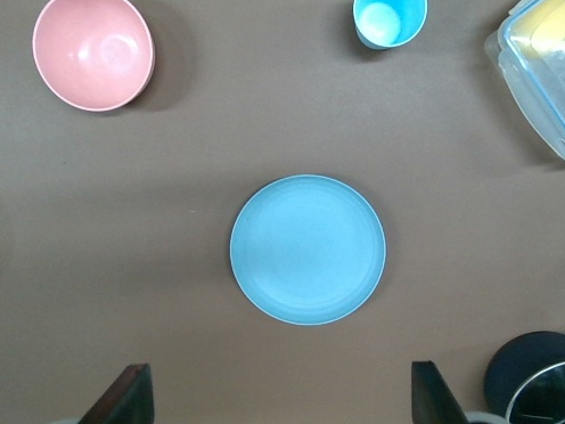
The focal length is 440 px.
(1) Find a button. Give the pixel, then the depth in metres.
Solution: The camera can't see the button from here.
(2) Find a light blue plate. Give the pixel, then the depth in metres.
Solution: (308, 249), 0.589 m
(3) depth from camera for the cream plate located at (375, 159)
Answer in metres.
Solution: This photo doesn't show any cream plate.
